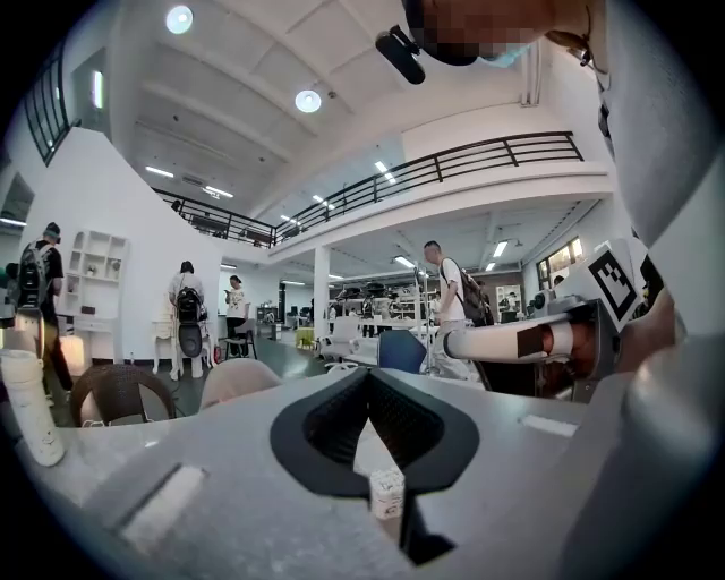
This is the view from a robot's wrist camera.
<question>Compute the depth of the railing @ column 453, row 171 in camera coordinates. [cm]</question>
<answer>244.8 cm</answer>
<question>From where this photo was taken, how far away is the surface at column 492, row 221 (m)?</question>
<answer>2.565 m</answer>
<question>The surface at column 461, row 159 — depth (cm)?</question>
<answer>238.6 cm</answer>
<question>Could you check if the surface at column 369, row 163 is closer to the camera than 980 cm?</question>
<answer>yes</answer>
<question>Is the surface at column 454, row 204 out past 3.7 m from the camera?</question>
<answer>no</answer>
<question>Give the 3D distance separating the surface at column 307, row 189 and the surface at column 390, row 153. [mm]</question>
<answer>3488 mm</answer>
